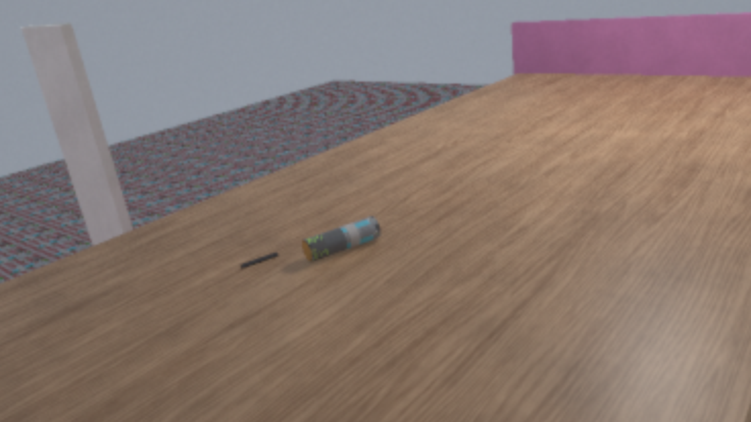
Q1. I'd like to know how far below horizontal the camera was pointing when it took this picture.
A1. roughly 21°

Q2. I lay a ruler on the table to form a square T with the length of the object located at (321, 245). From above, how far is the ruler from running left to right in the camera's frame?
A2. roughly 62°

